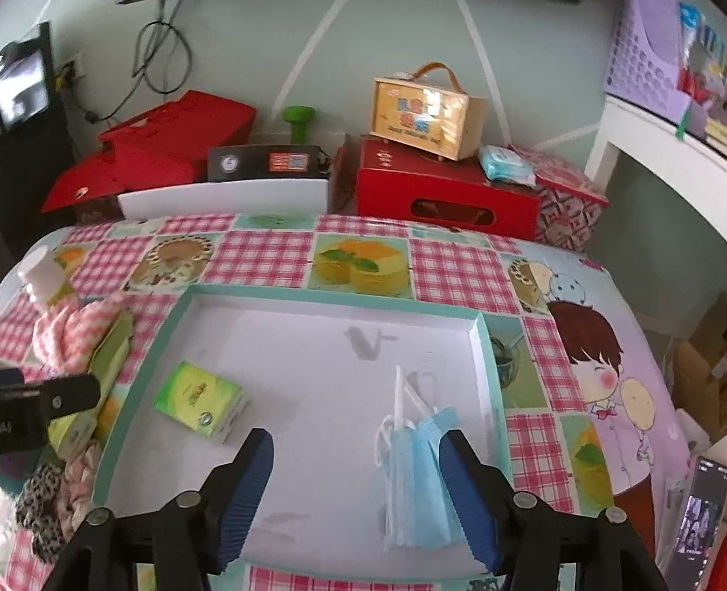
Prompt: Between the spot at pixel 555,520 and the spot at pixel 527,310, which is at greater depth? Tell me briefly.
Response: The spot at pixel 527,310, I'd say.

Prompt: Quick one: depth of the spot at pixel 442,274? Tell me briefly.
Response: Close to 0.385 m.

Prompt: Which is closer to where the photo was taken from, the spot at pixel 233,432 or the spot at pixel 615,369? Tell me briefly.
Response: The spot at pixel 233,432, it seems.

Prompt: Which one is deeper in the image, the spot at pixel 115,493 or the spot at pixel 70,371? Tell me briefly.
Response: I'd go with the spot at pixel 70,371.

Prompt: If you stretched a string from the spot at pixel 527,310 straight to the spot at pixel 233,432, how long would it be? Tell me briefly.
Response: It comes to 0.330 m.

Prompt: In three-dimensional space, how far apart are the spot at pixel 70,371 and the spot at pixel 615,369? Tell me briefly.
Response: approx 0.570 m

